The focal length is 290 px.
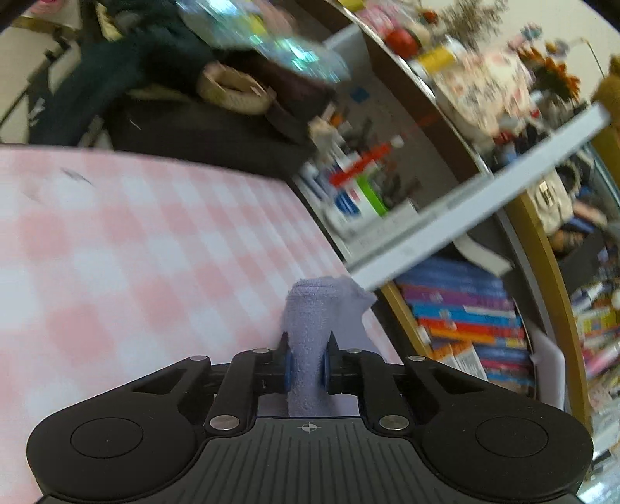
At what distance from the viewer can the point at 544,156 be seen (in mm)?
327

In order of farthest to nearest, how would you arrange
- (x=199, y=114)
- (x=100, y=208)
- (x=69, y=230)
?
(x=199, y=114)
(x=100, y=208)
(x=69, y=230)

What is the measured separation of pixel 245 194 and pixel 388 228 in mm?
287

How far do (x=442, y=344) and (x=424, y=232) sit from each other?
24.0cm

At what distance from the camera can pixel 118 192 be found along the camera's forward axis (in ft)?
0.485

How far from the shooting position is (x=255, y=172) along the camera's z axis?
0.361 meters

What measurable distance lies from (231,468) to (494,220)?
656 millimetres

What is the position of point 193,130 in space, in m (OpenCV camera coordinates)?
(-0.110, -0.130, 0.236)

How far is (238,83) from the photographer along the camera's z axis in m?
0.303

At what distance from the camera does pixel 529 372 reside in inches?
18.41

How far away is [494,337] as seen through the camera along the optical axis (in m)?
0.489

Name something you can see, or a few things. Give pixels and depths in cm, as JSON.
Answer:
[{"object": "pink checked tabletop", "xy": [116, 248], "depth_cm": 13.1}]

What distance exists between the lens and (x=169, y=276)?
0.156 metres

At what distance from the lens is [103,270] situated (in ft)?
0.384

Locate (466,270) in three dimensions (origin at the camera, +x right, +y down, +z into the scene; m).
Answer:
(0.297, 0.004, 0.493)

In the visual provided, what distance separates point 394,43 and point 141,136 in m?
0.489

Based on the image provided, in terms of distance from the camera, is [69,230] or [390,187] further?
[390,187]

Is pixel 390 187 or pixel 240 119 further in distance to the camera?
pixel 390 187
